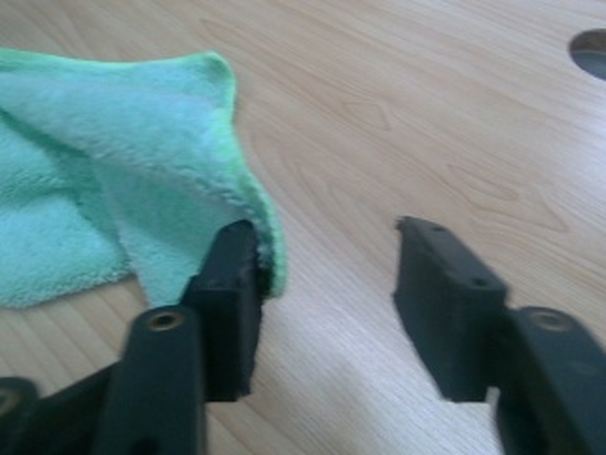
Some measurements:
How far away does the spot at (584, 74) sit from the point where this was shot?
0.240 metres.
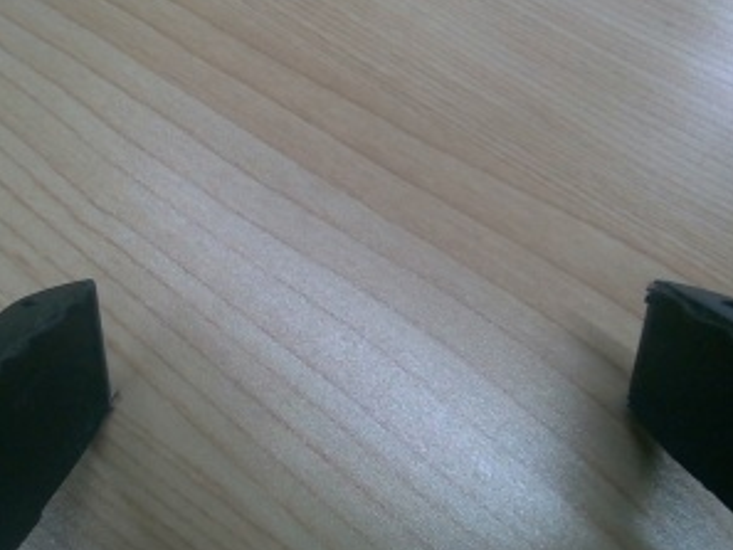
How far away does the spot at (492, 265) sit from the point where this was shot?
0.110 metres.
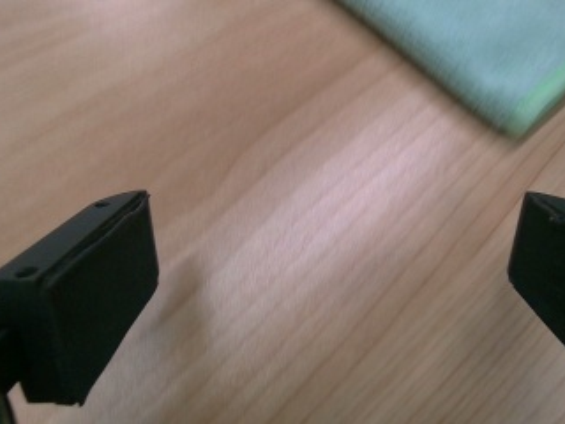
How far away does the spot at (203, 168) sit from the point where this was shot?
0.127 metres.
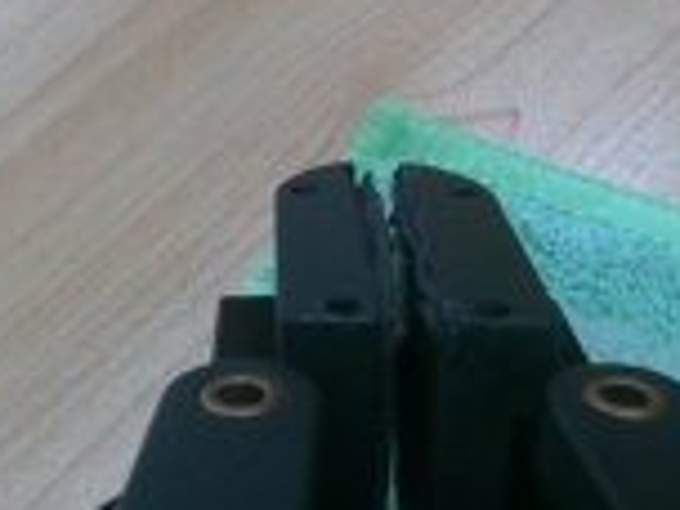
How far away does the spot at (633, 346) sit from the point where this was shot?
0.124 metres.
